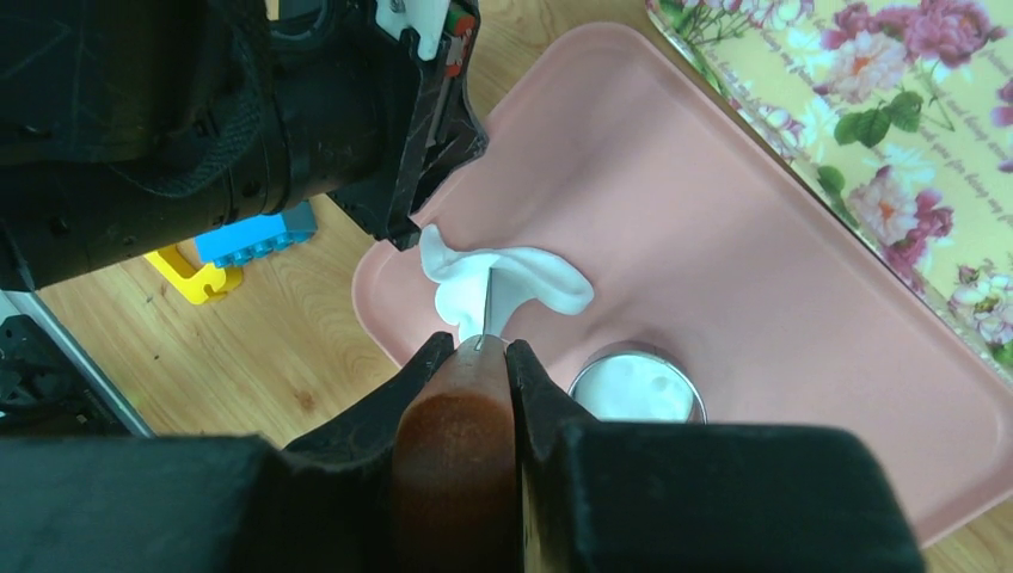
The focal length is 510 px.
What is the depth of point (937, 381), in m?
0.241
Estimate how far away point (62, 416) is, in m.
0.357
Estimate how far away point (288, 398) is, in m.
0.335
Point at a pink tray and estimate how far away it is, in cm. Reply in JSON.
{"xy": [620, 179], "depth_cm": 26.6}
